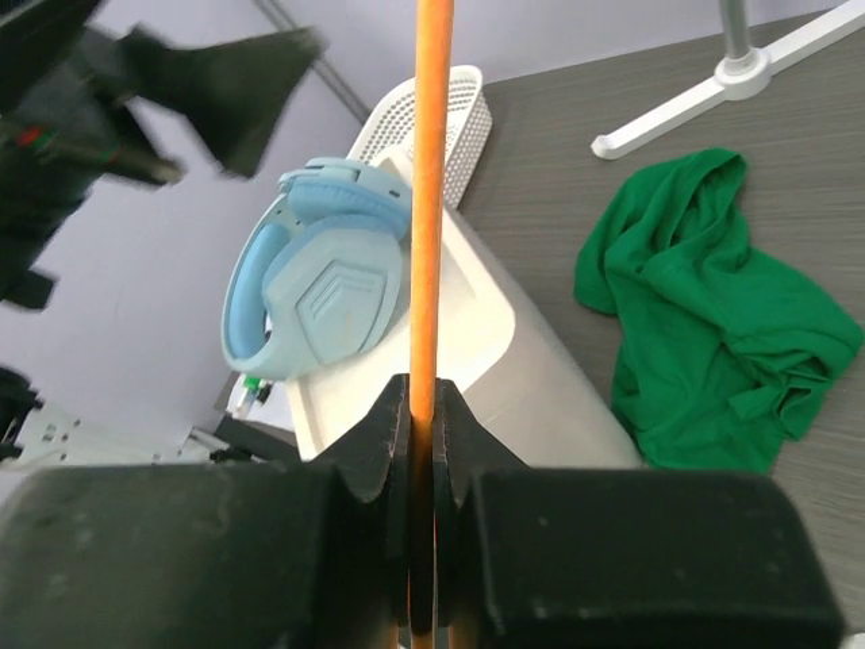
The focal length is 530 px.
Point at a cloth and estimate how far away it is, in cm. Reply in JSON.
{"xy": [737, 345], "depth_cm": 42.1}
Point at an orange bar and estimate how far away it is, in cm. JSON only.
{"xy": [437, 84], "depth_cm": 8.9}
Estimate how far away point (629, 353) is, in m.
0.49
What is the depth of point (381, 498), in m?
0.07
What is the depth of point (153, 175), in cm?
23.1
